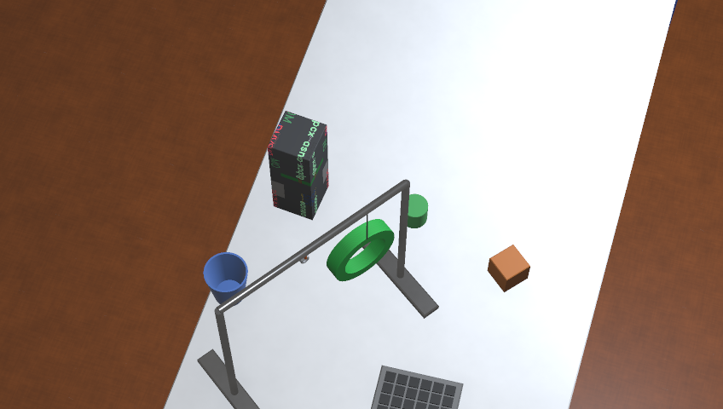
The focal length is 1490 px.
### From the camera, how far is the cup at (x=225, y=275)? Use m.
around 2.38 m

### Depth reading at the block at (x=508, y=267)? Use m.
around 2.36 m

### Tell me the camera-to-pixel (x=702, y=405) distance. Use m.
around 3.15 m

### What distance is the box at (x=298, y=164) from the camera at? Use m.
around 2.30 m

